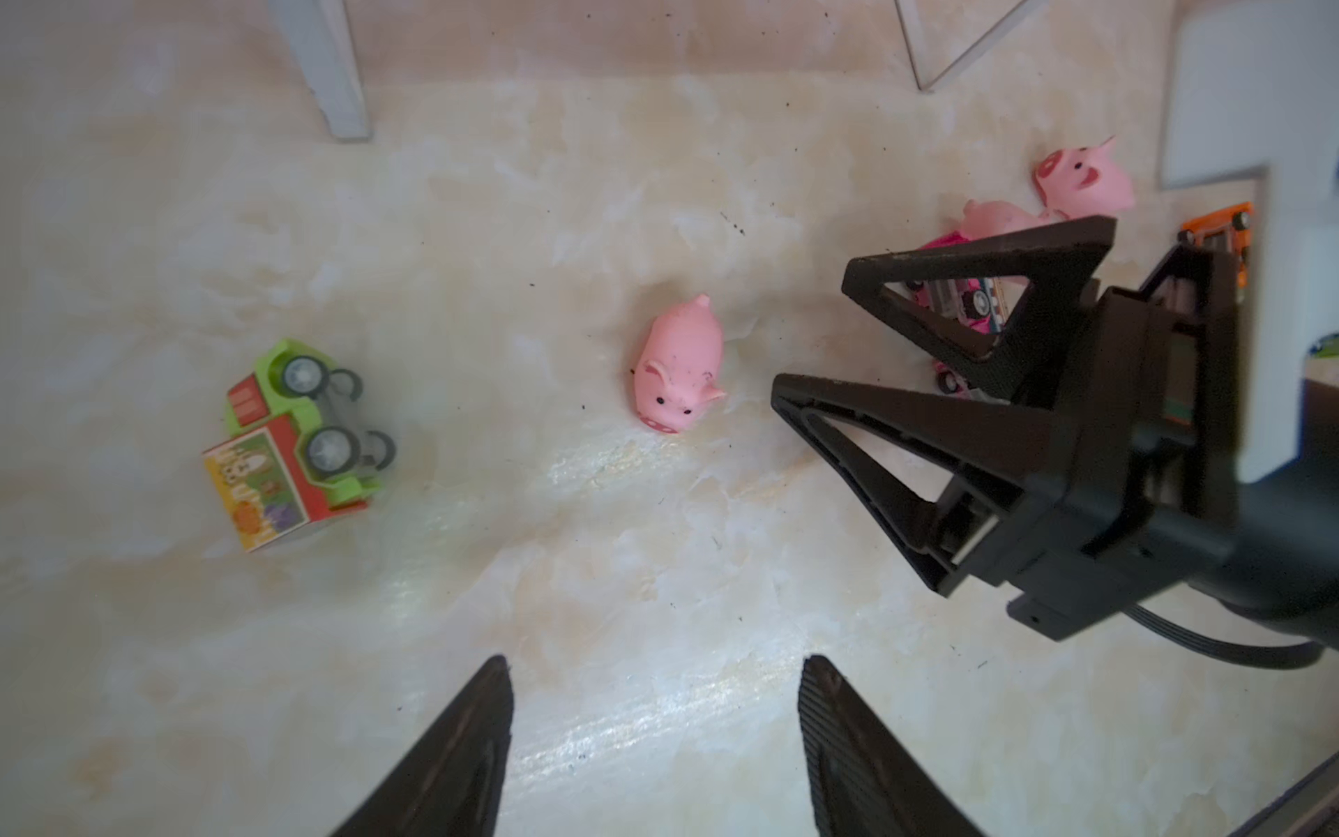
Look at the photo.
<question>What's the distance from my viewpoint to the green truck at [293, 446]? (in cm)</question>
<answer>About 13.2 cm.</answer>
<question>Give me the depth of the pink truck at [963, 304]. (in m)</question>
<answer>0.218 m from the camera.</answer>
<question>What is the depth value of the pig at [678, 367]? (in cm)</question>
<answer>17.2 cm, roughly.</answer>
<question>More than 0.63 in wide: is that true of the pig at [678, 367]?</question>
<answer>yes</answer>
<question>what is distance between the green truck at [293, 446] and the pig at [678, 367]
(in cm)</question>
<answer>Best guess: 12.0 cm.</answer>
